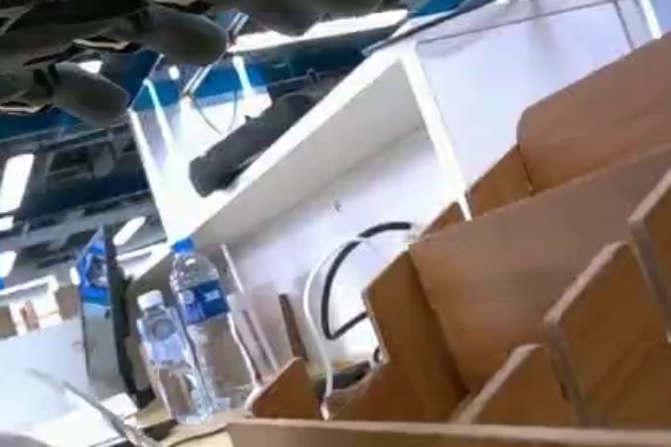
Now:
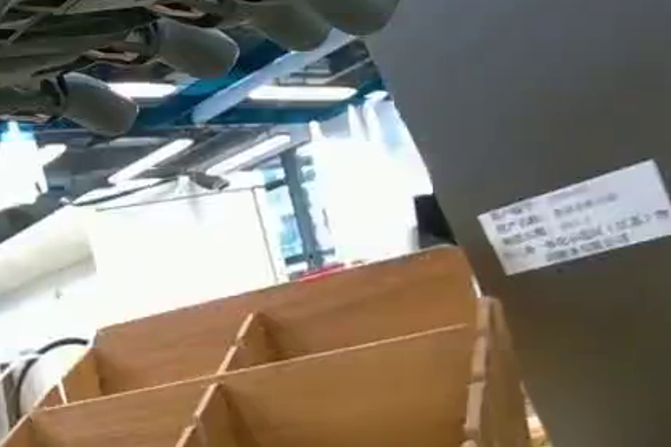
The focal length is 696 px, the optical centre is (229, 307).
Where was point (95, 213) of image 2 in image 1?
[415, 47]
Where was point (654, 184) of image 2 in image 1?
out of view
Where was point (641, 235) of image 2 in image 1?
out of view
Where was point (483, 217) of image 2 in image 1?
out of view
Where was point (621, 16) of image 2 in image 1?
out of view
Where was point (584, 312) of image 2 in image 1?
out of view
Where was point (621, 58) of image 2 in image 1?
out of view
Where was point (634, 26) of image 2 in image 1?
out of view
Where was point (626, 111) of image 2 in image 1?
out of view
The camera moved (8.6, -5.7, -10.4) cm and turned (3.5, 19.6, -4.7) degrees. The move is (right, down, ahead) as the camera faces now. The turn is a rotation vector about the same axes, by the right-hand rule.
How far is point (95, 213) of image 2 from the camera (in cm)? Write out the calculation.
In image 1: (415, 47)
Lens distortion: small
Without the rotation = (415, 47) rotated by (-3.5, -19.6, 4.7) degrees = (189, 108)
Shift in y = 108 - 213 = -105 px
Pixels from centre = 108 - 307 = -199 px
Depth = (focal length · move down - pixels from centre · move ahead) / shift = (696 · (-5.7) - (-199) · (-10.4)) / (-105) = (-3967.2 - 2069.6) / (-105) = -6036.8 / (-105) = 57.5 cm
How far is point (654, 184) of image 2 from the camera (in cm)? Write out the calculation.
In image 1: out of view, so can't triangulate
Depth ≈ 24.5 cm
